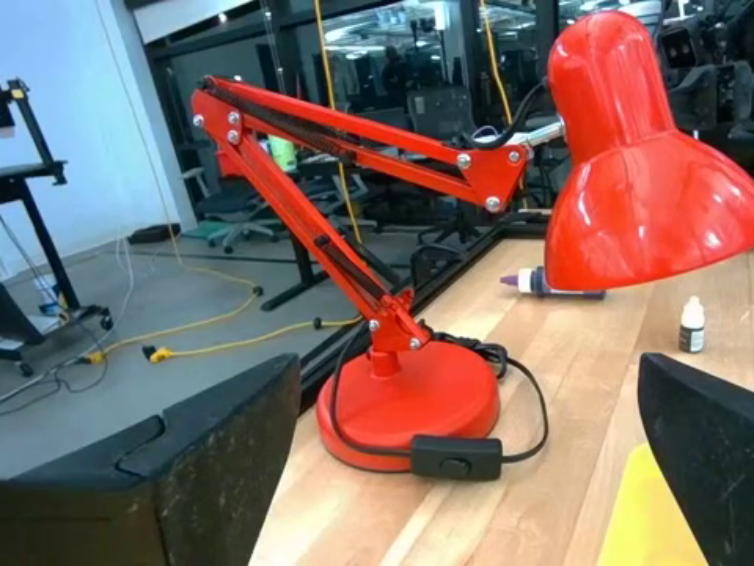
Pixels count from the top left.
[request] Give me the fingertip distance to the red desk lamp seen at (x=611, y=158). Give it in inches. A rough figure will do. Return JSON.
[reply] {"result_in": 7}
